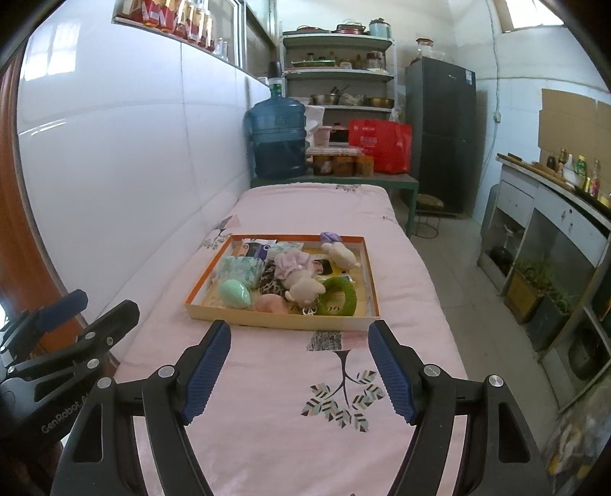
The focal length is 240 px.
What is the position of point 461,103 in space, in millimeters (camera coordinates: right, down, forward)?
(1392, -1360, 1339)

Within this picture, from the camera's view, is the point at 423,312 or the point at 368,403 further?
the point at 423,312

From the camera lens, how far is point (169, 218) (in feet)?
1.52

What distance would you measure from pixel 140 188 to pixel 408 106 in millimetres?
2256

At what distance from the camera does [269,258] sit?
0.44 m

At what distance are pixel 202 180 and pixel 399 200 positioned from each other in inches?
81.85

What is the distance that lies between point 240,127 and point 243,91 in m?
0.19

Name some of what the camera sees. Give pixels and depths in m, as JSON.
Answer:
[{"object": "orange tray", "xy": [283, 319], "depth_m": 0.320}, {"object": "shelves", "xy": [338, 73], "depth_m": 1.539}, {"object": "orange-rimmed shallow cardboard tray", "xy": [369, 285], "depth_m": 0.384}]

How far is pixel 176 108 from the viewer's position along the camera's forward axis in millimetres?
418

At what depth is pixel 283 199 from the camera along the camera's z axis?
2.569 feet

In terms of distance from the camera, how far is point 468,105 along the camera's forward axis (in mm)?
1329

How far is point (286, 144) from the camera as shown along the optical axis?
1.02 m

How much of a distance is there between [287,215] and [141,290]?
449 millimetres

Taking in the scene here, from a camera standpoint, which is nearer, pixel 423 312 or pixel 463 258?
pixel 423 312

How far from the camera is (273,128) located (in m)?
0.96

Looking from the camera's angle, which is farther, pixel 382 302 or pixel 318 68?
pixel 318 68

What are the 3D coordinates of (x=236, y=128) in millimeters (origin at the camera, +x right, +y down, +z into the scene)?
(-263, -534, 819)

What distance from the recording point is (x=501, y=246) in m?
1.09
